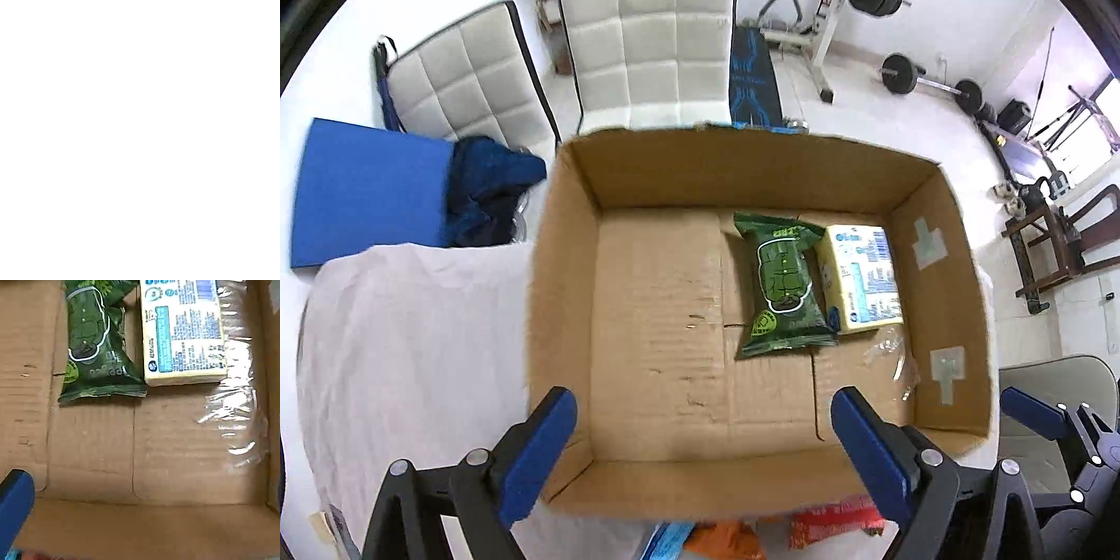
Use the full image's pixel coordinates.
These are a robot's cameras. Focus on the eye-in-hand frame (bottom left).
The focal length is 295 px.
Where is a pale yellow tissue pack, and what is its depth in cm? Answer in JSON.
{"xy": [181, 325], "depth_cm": 21.5}
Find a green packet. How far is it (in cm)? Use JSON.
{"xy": [98, 337], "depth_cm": 22.8}
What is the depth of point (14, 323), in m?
0.283
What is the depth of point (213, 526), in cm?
19.1
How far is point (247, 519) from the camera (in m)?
0.200
